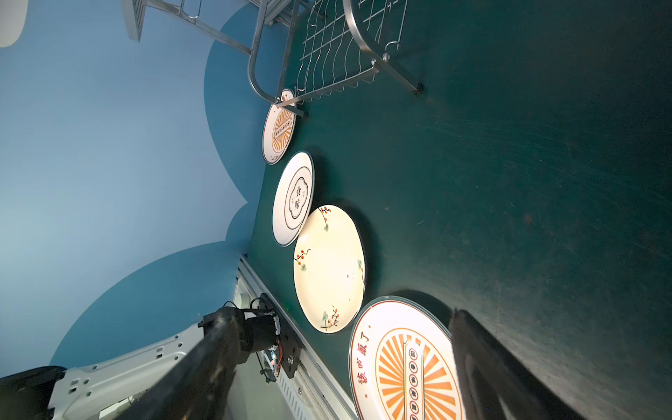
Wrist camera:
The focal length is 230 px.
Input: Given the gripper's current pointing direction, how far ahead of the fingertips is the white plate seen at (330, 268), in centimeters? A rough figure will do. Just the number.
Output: 25
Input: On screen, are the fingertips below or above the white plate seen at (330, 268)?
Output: below
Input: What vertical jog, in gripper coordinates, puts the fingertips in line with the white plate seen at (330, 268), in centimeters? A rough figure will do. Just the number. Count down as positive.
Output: 21
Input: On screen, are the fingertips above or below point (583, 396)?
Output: above
